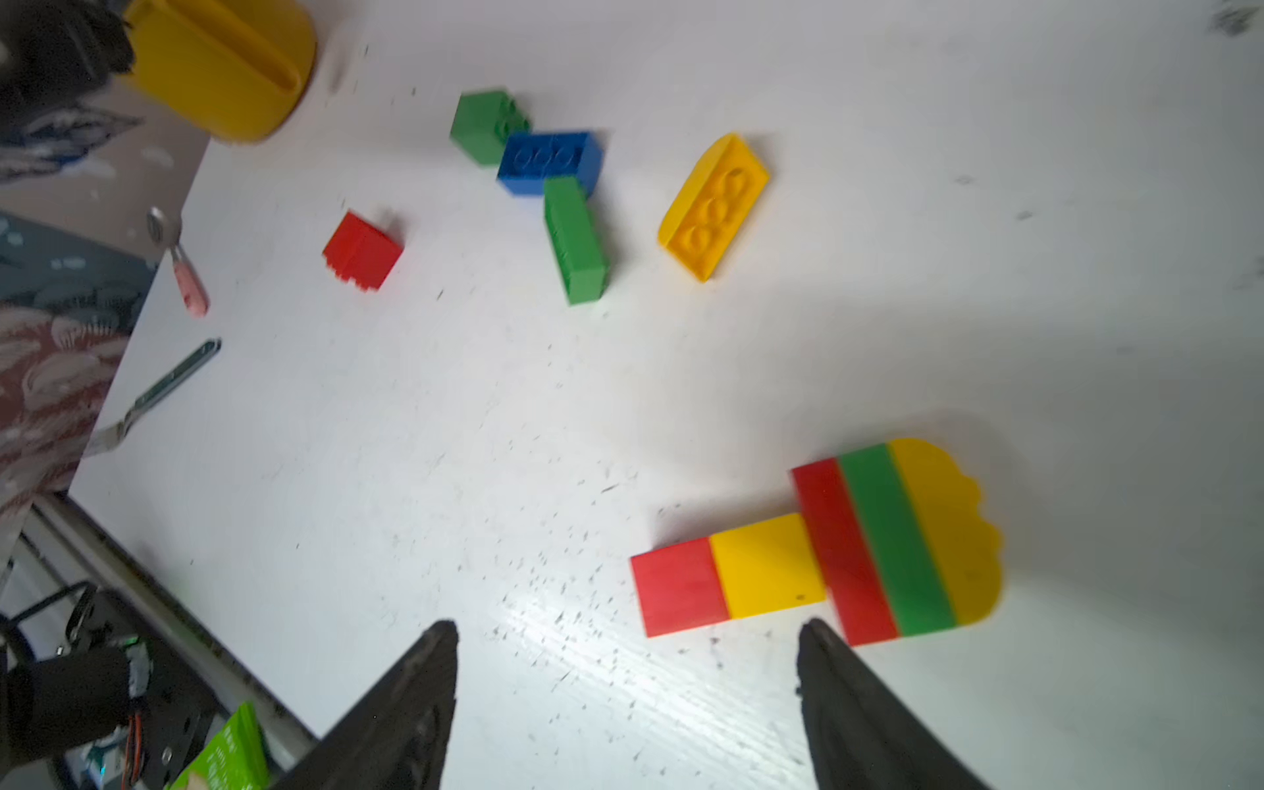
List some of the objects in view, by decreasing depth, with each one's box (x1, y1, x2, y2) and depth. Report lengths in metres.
1. spoon with pink handle: [146, 207, 209, 317], 0.496 m
2. metal fork: [82, 338, 222, 458], 0.462 m
3. yellow plastic container: [124, 0, 317, 142], 0.399 m
4. red toy block: [323, 211, 403, 290], 0.325 m
5. green toy block: [450, 89, 531, 167], 0.296 m
6. blue toy block: [498, 132, 604, 197], 0.293 m
7. bright green package: [171, 703, 271, 790], 0.292 m
8. green toy block: [544, 176, 610, 305], 0.242 m
9. yellow toy block: [658, 134, 769, 282], 0.228 m
10. red toy block: [631, 539, 731, 637], 0.192 m
11. yellow toy block: [710, 514, 826, 619], 0.181 m
12. red toy block: [791, 458, 899, 646], 0.169 m
13. stacked toy block tower: [631, 439, 1002, 646], 0.167 m
14. yellow toy block: [887, 438, 1003, 625], 0.158 m

